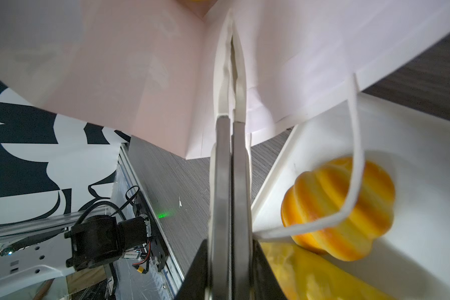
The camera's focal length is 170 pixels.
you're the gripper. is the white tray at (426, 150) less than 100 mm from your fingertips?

No.

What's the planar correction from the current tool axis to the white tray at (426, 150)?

139 mm right / 35 mm up.

